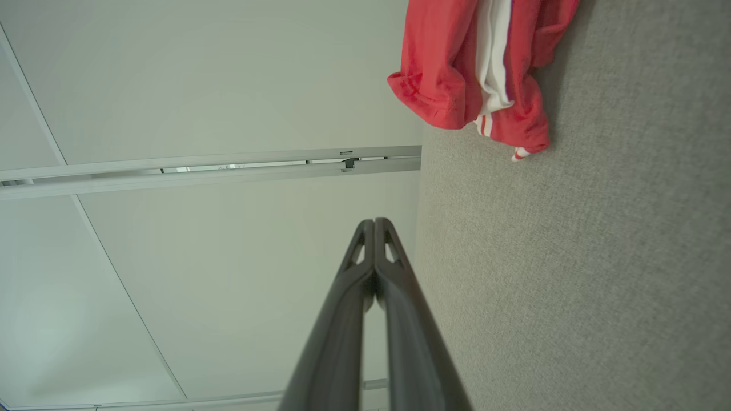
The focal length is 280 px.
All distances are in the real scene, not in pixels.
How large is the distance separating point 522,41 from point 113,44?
2.795ft

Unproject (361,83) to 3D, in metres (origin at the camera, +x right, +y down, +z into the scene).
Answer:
(-0.007, -0.306, 0.717)

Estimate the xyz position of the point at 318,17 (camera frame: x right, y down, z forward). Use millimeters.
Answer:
(-108, -433, 648)

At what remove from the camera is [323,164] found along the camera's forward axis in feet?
2.581

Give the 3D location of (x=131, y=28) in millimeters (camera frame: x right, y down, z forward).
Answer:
(-525, -393, 607)

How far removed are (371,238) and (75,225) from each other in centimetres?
106.3

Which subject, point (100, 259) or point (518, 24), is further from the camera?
point (100, 259)

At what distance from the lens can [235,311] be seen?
95.7 cm

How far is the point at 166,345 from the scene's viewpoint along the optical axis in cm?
98.9

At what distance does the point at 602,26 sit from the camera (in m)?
0.136

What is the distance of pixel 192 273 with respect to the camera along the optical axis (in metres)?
0.874

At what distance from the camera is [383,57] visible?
69.6 centimetres

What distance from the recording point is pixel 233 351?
1.037 meters

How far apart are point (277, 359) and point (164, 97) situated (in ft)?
3.157

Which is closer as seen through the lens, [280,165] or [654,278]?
[654,278]

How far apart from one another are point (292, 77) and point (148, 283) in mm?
780

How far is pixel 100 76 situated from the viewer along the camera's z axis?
2.090 feet

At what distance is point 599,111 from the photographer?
142mm

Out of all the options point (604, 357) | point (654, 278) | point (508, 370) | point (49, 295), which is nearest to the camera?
point (654, 278)

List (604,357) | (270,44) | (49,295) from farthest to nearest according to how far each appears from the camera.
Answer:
(49,295)
(270,44)
(604,357)

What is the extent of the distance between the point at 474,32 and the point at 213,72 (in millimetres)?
689

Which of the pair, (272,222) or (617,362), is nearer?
(617,362)

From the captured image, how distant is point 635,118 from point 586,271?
3.30 inches
